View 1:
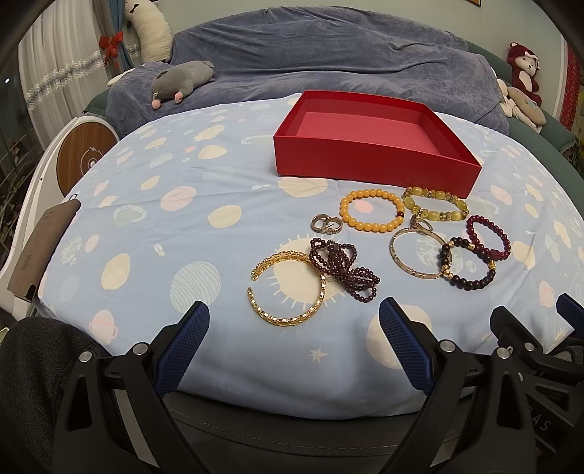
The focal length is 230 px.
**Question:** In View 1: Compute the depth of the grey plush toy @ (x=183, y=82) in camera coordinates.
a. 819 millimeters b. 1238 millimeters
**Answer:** a.

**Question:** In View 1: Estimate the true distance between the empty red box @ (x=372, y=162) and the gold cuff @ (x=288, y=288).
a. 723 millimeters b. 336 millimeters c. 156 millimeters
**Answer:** c.

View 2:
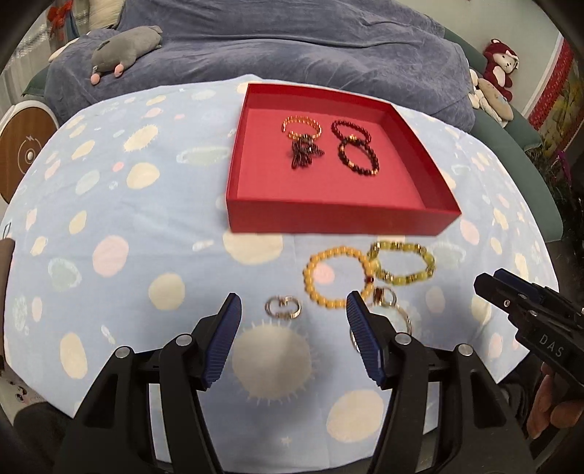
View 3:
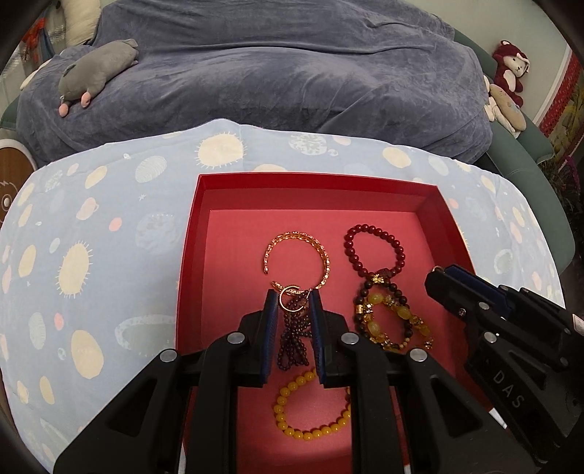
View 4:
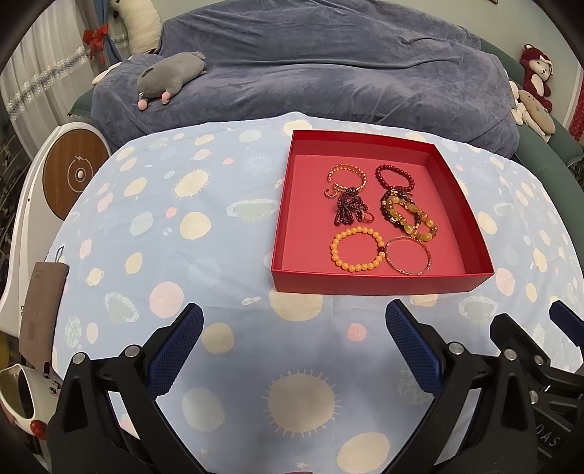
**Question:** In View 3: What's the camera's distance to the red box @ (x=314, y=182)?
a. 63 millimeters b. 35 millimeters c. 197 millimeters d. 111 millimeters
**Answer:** c.

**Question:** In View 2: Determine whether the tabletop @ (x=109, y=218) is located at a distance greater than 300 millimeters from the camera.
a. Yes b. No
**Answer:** b.

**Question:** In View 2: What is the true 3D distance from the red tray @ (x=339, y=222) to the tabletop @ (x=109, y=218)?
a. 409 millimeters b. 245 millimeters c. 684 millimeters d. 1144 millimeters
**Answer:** b.

